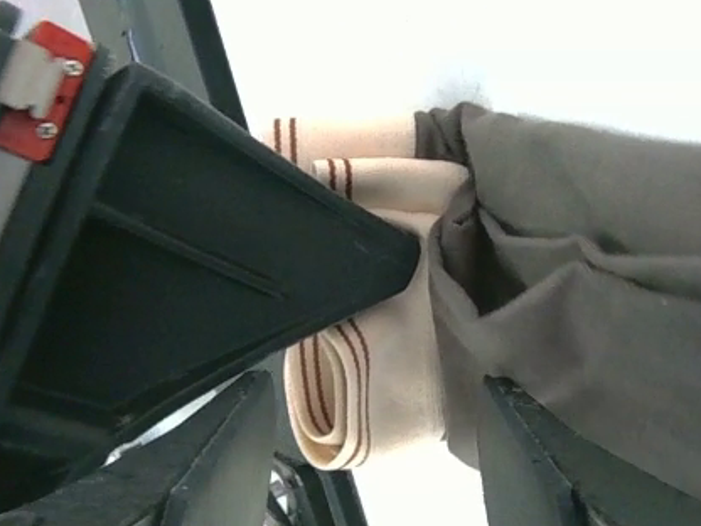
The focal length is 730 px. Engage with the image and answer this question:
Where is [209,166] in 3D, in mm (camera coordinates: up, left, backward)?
(17, 25, -136)

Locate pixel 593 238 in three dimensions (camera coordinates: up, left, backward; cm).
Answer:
(0.5, -4.7, -14.0)

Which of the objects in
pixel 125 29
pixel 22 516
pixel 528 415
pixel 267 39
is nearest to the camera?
pixel 22 516

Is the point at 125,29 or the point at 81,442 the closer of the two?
the point at 81,442

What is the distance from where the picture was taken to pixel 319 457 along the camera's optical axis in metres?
0.174

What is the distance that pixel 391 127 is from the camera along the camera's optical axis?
171 millimetres

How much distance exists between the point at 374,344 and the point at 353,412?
1.6cm

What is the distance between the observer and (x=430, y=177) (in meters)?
0.163

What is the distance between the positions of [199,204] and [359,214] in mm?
34

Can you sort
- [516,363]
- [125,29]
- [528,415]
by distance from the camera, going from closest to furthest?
[528,415] → [516,363] → [125,29]

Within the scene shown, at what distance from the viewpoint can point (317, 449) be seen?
6.87 inches

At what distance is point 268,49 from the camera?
23.9 centimetres

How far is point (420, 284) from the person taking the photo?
0.165 m

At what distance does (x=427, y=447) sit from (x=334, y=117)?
81 millimetres

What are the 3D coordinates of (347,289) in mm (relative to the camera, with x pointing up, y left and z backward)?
(-6, 0, -155)

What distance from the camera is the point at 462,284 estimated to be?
0.552ft

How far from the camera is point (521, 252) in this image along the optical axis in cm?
15.4

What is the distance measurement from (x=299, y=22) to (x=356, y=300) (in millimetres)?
100

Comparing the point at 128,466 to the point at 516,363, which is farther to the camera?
the point at 516,363

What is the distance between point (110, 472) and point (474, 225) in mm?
100

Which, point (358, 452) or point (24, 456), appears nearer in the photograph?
point (24, 456)

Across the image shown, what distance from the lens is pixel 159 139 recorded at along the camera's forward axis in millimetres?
130

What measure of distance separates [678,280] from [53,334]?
10.7 centimetres
